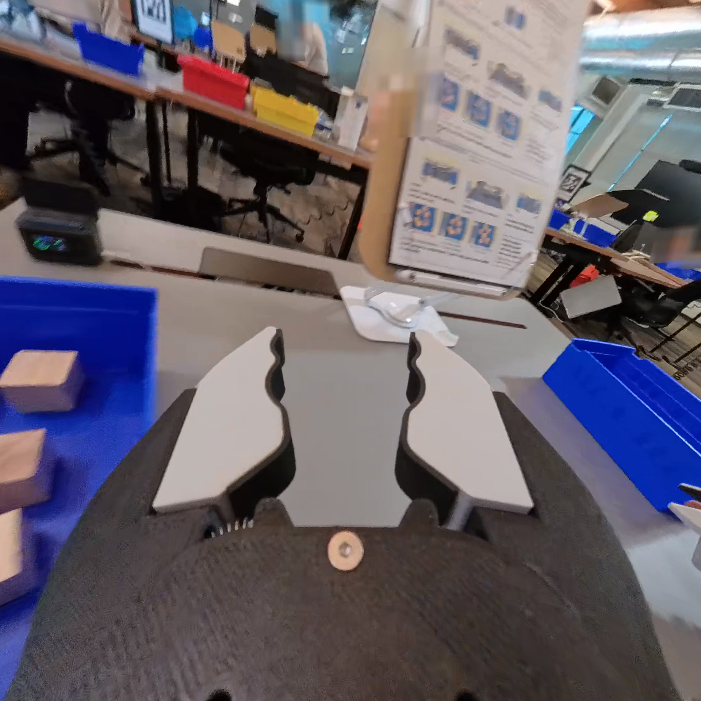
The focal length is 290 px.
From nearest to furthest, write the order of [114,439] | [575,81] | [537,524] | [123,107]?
[537,524]
[114,439]
[575,81]
[123,107]

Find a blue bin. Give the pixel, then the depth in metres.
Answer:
(95, 322), 0.274 metres

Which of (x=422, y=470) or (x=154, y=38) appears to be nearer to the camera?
(x=422, y=470)

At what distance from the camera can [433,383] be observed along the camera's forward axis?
0.306 ft

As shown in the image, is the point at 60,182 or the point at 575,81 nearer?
the point at 60,182

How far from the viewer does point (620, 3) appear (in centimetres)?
427.6

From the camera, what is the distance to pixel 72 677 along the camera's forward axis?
0.038 metres

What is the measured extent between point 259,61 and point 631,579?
388.0 centimetres

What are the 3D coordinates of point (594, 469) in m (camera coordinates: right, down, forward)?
(0.384, 0.187, 0.462)

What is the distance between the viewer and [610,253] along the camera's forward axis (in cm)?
242.1

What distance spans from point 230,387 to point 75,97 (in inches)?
71.40

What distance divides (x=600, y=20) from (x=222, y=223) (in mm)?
6601

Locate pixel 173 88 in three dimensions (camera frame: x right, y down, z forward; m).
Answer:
(-0.749, -1.109, 1.245)

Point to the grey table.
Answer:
[341,436]

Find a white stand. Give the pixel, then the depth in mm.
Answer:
(398, 318), 576 mm

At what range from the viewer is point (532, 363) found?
65.5cm

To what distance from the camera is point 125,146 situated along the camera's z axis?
2.611 m

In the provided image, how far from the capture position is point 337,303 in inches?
22.30

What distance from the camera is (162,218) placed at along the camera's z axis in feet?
5.854

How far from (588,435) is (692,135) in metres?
7.834
